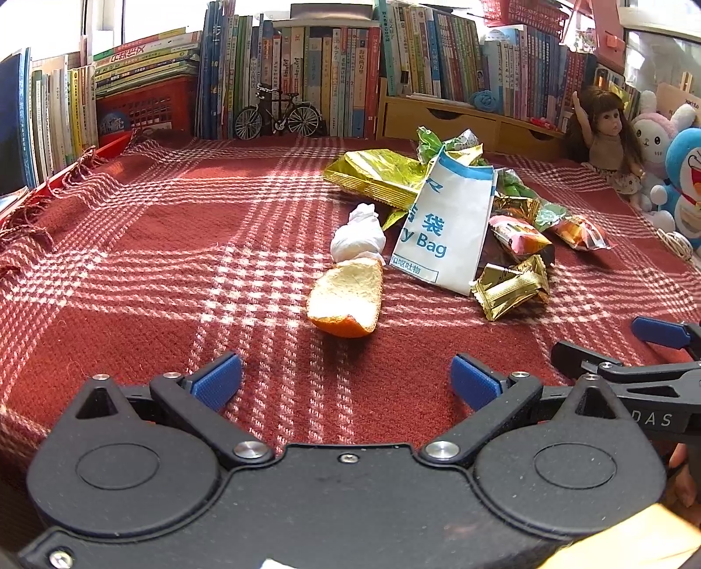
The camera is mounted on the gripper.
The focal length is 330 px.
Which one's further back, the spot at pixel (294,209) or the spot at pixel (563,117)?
The spot at pixel (563,117).
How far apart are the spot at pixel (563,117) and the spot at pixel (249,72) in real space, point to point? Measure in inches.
27.3 inches.
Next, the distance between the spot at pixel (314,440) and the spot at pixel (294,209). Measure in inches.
8.2 inches.
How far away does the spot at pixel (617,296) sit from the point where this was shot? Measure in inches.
8.5 inches.
